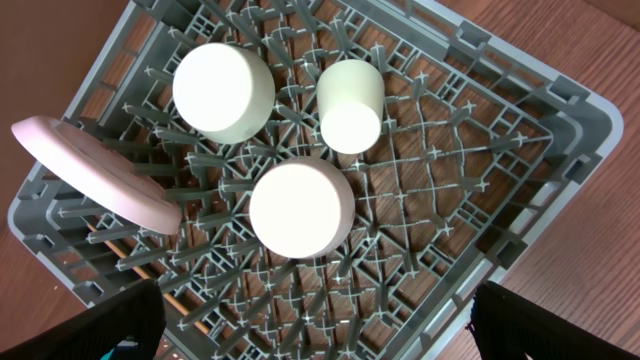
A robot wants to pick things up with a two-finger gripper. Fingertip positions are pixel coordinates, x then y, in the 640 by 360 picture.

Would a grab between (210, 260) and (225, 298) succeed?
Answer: Yes

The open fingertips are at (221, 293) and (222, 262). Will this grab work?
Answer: Yes

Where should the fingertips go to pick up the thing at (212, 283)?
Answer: [[219, 264], [227, 291]]

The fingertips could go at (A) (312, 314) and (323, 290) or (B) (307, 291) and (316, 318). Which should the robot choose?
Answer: B

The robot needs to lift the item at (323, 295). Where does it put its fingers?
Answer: [[305, 295], [329, 310]]

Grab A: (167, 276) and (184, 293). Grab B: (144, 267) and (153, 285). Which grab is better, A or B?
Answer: A

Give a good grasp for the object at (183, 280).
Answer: [[175, 268], [184, 292]]

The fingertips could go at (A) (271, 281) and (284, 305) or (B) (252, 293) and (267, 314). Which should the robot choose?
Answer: B

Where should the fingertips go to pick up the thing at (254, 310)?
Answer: [[252, 292], [265, 315]]

